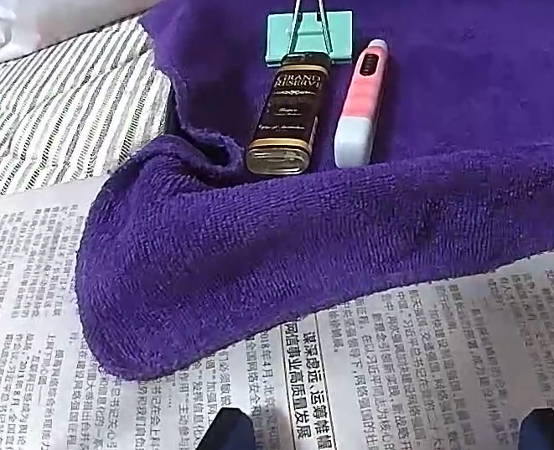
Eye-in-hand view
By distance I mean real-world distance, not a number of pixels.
Measure point (225, 402) to point (455, 407), straight line.

60mm

Which one is closer to the lens, point (455, 407) or point (304, 97), in this image?

point (455, 407)

Which is nearer to us in this shot, point (240, 426) or point (132, 117)?

point (240, 426)

I'd like the distance from the camera to point (225, 402).

129mm

Judge whether point (0, 120) lies more than 600mm away from the camera. (yes/no)

no

Depth to point (396, 205), please.

130mm

